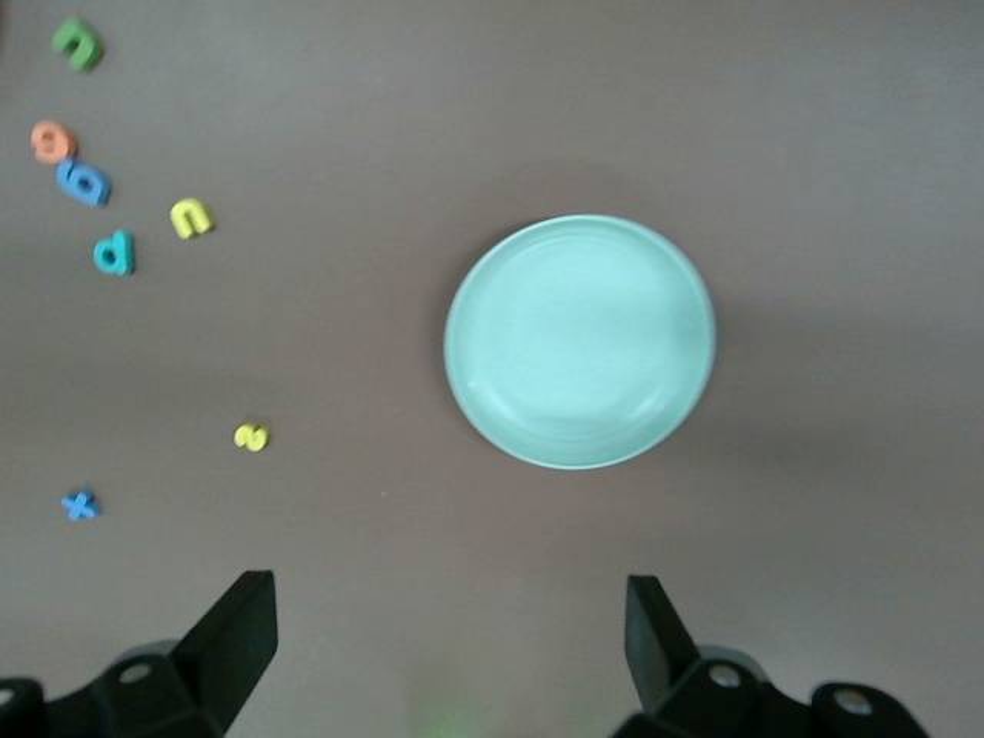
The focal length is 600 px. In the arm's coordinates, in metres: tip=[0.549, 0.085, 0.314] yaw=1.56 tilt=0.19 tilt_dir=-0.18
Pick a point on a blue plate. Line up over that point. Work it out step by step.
Blue plate: pixel (578, 334)
Where the gripper would land: (489, 330)
Offset right in the picture ≈ 0.068 m
Offset up in the picture ≈ -0.003 m
Picture right, in the arm's axes = (cos(yaw), sin(yaw)) = (cos(1.56), sin(1.56)) = (0.011, 1.000)
Picture up, in the arm's axes = (-sin(yaw), cos(yaw)) = (-1.000, 0.011)
Move = offset right × picture right + offset up × picture up = 0.068 × (0.011, 1.000) + (-0.003) × (-1.000, 0.011) = (0.004, 0.068) m
Goal = tip + move = (0.549, 0.085) + (0.004, 0.068) = (0.553, 0.153) m
Length of the move = √(0.004² + 0.068²) = 0.068 m
Lined up before moving (within 0.02 m)? 0.068 ≥ 0.02, so no
